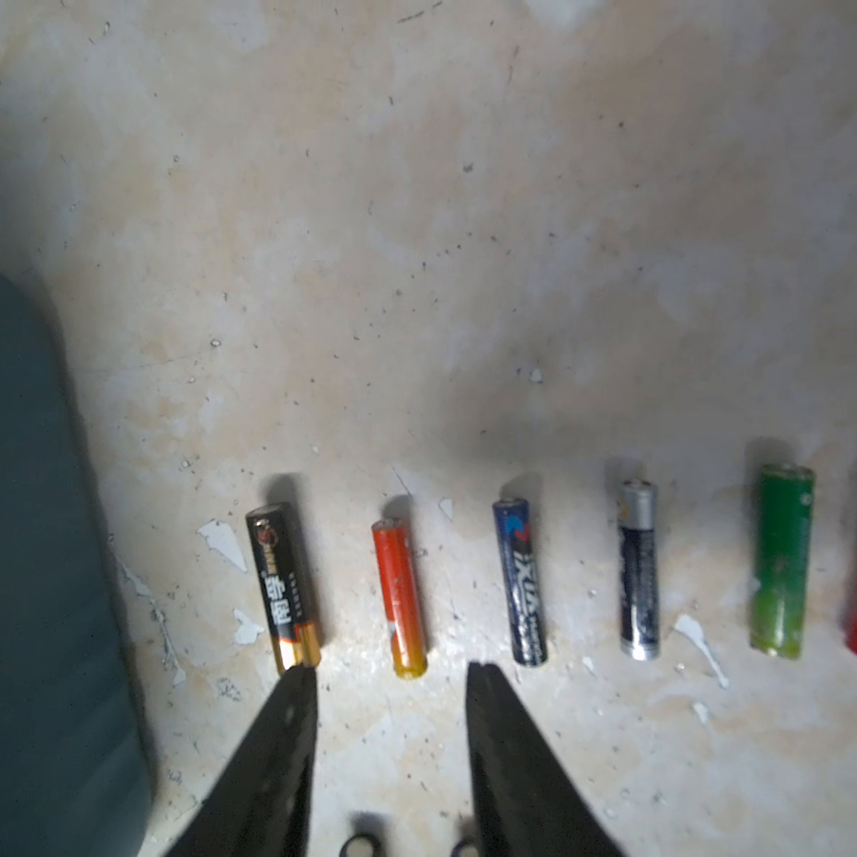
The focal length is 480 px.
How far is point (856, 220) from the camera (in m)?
0.111
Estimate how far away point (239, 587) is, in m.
0.165
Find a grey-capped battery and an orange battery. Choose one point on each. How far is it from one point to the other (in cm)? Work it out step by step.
Grey-capped battery: at (638, 593), depth ≈ 12.3 cm
Orange battery: at (391, 530), depth ≈ 13.8 cm
Difference in the image plane ≈ 6.4 cm
Depth difference = 13.8 − 12.3 = 1.5 cm
Distance = √(difference in the image plane² + depth difference²) = √(6.4² + 1.5²) = 6.6 cm
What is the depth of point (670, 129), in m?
0.119
